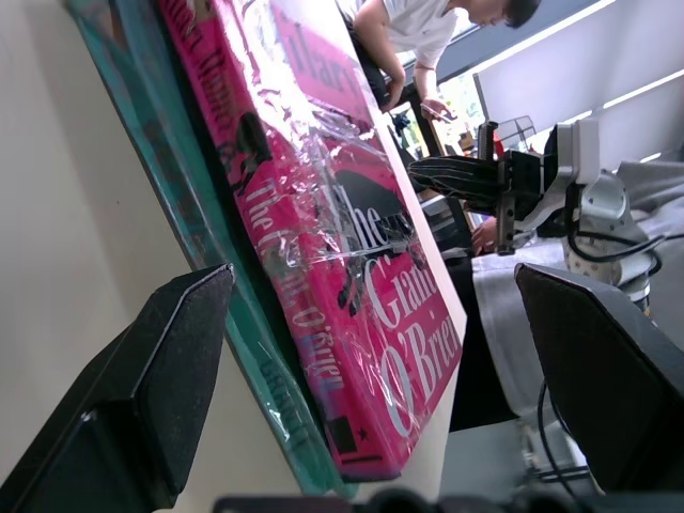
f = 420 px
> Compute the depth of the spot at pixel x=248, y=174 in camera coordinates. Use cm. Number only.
18.5
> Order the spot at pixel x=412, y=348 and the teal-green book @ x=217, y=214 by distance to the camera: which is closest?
teal-green book @ x=217, y=214
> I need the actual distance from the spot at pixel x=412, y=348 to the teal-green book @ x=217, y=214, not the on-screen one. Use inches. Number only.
4.9
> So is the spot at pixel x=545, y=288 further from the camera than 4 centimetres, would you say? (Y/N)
Y
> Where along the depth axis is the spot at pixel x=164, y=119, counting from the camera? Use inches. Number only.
7.3
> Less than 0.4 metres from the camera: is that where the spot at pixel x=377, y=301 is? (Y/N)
Y
